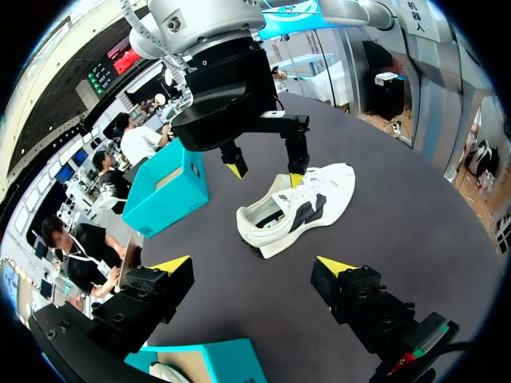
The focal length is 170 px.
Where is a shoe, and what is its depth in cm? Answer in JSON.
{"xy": [295, 207], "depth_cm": 28.7}
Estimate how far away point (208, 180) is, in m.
0.61
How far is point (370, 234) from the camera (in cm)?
28.0
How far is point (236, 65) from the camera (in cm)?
10.4
